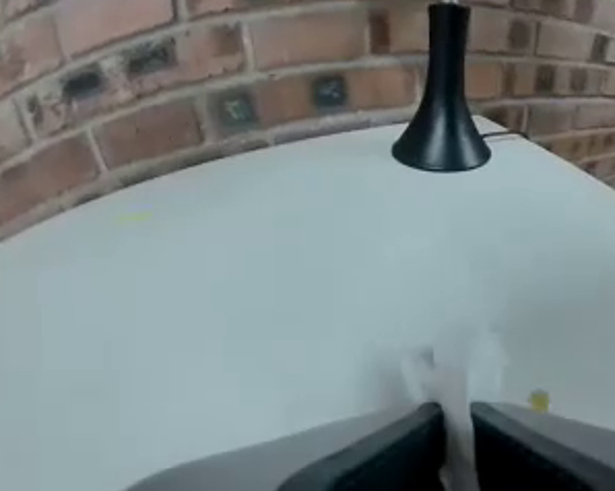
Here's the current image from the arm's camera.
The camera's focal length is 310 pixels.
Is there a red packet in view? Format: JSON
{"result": false}

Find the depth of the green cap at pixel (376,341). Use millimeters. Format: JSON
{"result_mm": null}

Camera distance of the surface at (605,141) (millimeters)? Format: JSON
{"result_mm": 406}

